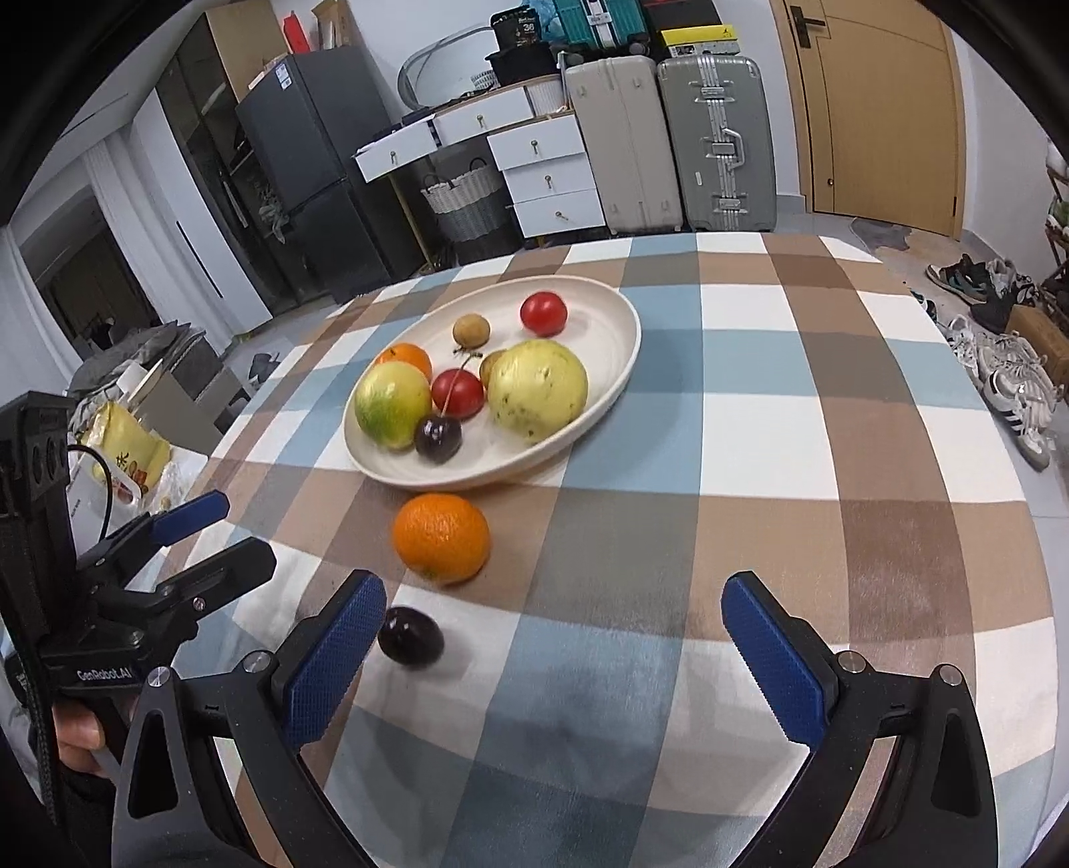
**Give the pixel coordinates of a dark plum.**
<409, 635>

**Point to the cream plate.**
<482, 478>

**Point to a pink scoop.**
Not visible

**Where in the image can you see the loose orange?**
<441, 538>

